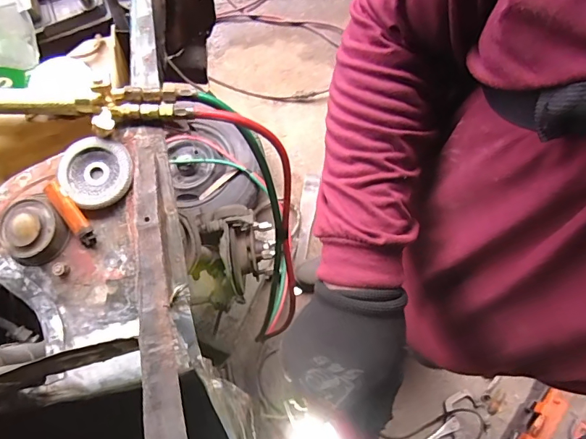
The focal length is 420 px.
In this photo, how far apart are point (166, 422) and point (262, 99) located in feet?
5.088

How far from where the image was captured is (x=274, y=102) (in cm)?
176.3

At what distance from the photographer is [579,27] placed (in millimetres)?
195

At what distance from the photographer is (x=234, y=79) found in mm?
1806

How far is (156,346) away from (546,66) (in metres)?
0.383

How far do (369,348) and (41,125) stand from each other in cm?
45.4

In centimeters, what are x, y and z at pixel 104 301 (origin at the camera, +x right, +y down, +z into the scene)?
(-20.9, 9.2, 47.0)

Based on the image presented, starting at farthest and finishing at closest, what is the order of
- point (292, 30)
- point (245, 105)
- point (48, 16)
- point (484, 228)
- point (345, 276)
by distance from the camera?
point (292, 30) > point (245, 105) > point (48, 16) > point (345, 276) > point (484, 228)

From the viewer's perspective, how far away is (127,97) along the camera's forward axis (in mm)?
494

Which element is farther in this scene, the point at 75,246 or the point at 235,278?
the point at 235,278

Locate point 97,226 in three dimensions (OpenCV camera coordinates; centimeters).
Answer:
(-22.0, 0.8, 47.6)

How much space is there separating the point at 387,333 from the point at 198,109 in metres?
0.329

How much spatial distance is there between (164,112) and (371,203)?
0.279 m

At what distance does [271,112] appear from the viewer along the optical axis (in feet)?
5.659

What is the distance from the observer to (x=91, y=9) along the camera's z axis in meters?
0.602

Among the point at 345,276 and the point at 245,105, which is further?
the point at 245,105

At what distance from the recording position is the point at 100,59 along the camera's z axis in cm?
54.4

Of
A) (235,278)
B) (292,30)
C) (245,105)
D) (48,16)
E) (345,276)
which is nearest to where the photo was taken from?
(345,276)

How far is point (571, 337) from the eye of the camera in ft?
0.965

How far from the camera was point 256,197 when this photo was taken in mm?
1487

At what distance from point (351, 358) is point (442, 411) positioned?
3.827 feet

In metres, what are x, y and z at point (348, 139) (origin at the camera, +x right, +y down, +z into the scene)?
(0.047, -0.068, 0.356)

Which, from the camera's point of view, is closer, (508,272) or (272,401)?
(508,272)
